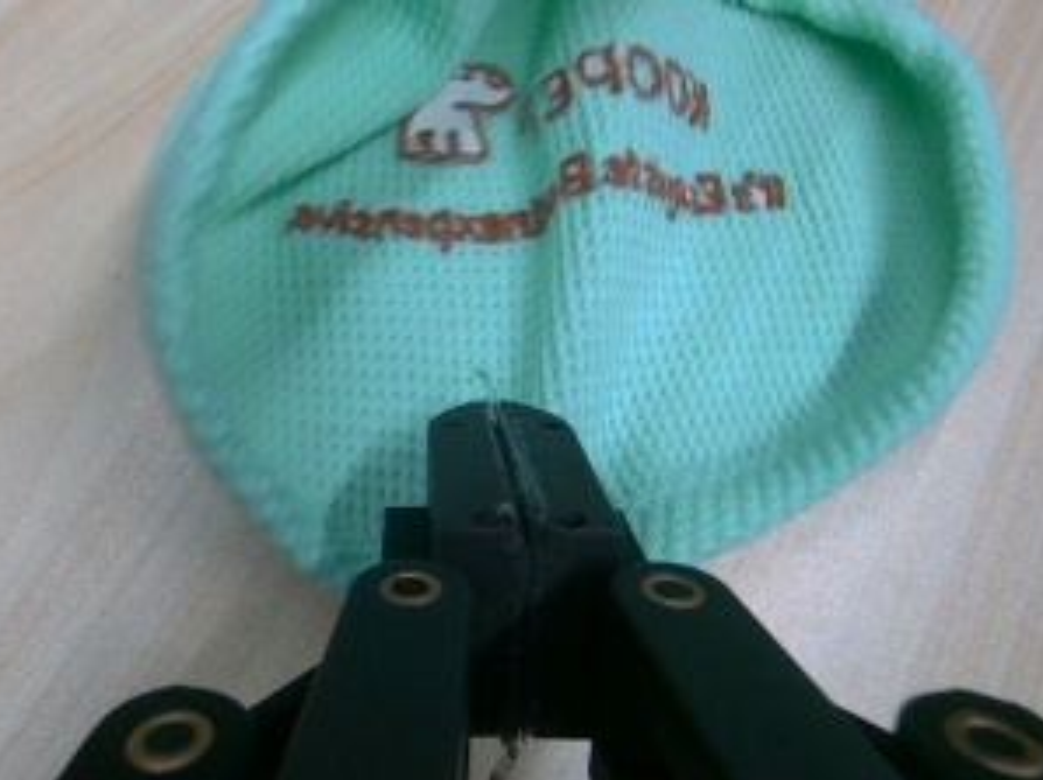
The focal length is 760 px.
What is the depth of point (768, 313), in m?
0.12
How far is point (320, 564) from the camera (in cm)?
10.5
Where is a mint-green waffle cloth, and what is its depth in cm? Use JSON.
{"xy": [631, 215], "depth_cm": 10.5}
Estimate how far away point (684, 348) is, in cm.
10.7
